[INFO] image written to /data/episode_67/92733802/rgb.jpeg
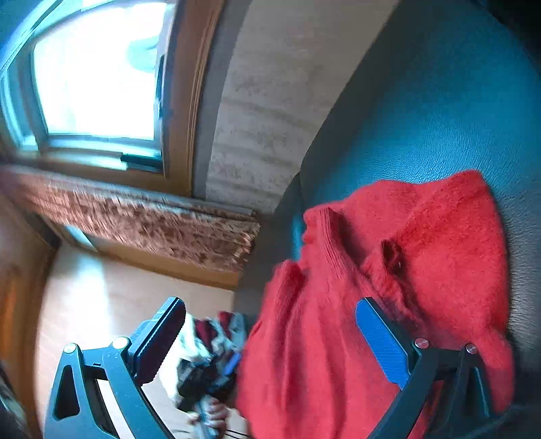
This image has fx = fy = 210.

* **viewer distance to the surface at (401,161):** 17.2 cm
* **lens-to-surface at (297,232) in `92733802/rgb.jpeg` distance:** 40.3 cm
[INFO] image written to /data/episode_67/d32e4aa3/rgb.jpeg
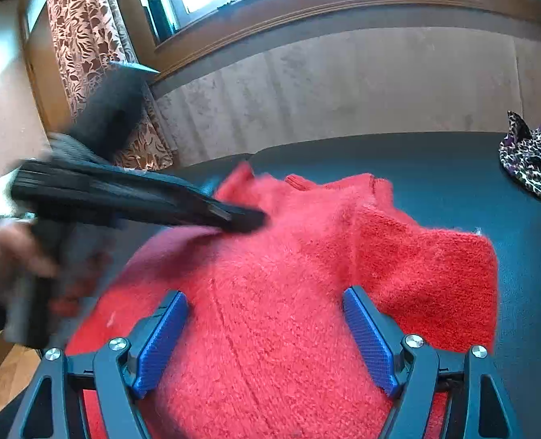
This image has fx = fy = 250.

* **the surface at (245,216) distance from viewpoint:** 16.9 cm
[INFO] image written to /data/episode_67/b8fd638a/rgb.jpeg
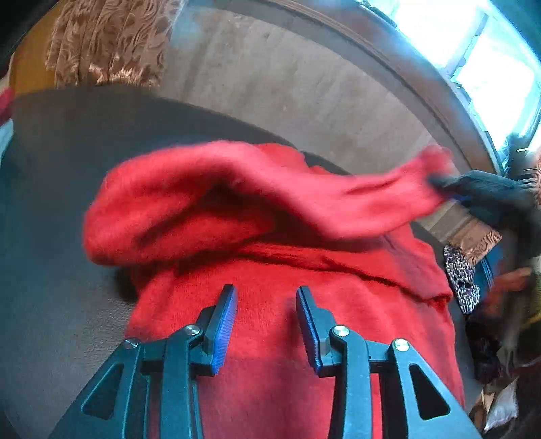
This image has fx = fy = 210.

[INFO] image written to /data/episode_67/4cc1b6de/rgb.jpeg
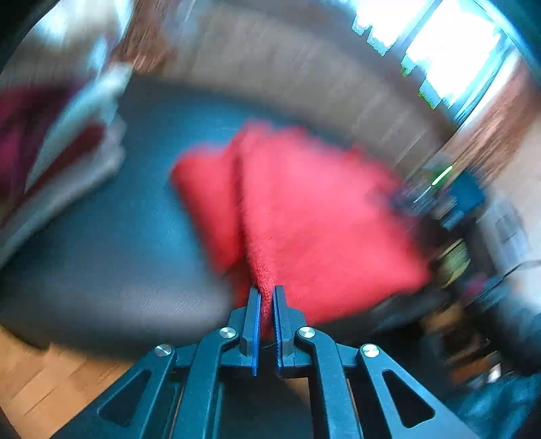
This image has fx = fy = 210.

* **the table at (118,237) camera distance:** 13.6 cm
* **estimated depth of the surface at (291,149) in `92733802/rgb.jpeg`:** 65.6 cm
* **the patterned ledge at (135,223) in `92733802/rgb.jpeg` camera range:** 80.4 cm
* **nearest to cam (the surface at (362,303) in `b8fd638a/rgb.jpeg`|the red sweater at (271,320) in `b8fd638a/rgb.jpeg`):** the red sweater at (271,320) in `b8fd638a/rgb.jpeg`
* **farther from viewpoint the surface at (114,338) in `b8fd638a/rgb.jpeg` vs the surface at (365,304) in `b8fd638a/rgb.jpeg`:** the surface at (365,304) in `b8fd638a/rgb.jpeg`
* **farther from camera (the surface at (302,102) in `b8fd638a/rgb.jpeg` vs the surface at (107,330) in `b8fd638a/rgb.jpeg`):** the surface at (302,102) in `b8fd638a/rgb.jpeg`
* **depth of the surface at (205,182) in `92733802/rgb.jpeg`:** 77.6 cm
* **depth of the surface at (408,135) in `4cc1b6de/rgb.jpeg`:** 78.3 cm
